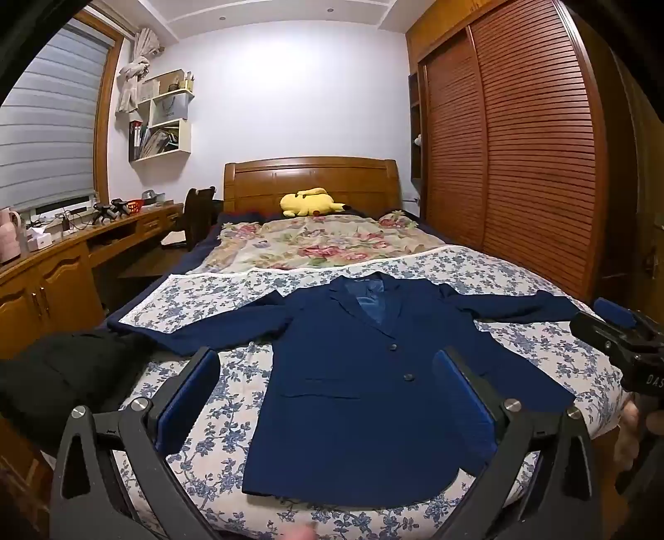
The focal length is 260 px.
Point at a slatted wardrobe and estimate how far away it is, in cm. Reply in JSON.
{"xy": [519, 145], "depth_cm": 78.7}
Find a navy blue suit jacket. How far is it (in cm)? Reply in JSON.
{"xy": [349, 374], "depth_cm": 42.3}
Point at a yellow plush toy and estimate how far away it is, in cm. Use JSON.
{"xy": [309, 202], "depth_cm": 182.5}
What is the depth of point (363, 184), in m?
2.023
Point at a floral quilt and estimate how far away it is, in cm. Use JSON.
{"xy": [316, 241], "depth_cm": 142.7}
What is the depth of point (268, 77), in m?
1.676
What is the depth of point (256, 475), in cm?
22.0
